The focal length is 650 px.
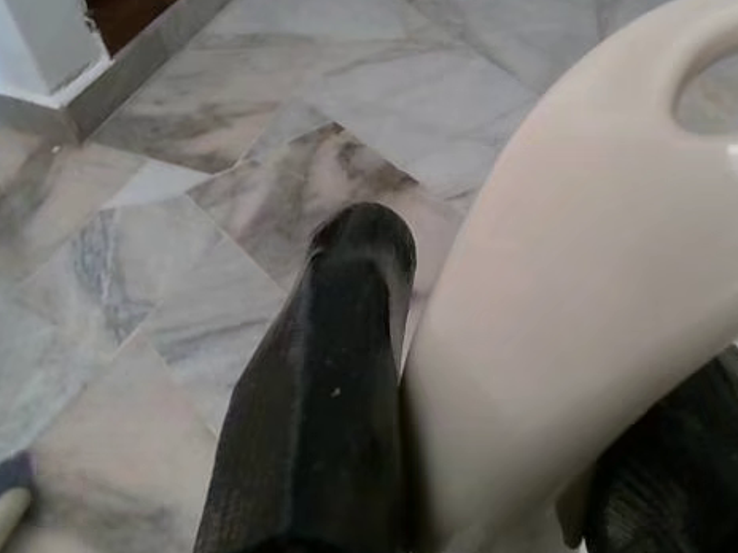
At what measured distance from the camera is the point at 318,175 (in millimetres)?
1147

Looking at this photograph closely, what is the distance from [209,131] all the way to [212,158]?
7.9 centimetres

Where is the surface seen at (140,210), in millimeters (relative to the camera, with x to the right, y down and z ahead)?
(-393, -115, 1116)

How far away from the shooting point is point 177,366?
0.93 metres

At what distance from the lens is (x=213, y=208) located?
3.644 feet

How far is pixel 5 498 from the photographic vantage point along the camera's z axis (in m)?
0.81

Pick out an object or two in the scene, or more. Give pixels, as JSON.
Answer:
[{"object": "white looped handle", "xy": [632, 231]}]

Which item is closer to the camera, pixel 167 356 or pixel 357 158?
pixel 167 356

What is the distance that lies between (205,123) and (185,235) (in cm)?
29.1

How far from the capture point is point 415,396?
0.228 ft

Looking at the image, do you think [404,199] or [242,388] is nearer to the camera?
[242,388]

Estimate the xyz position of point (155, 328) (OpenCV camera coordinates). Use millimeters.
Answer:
(-318, 76, 973)

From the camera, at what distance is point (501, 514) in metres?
0.07

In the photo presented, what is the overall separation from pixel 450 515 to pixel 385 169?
3.630 feet

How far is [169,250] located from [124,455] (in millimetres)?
338

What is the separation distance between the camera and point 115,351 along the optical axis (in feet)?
3.13

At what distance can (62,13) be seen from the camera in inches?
43.59

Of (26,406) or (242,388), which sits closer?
(242,388)
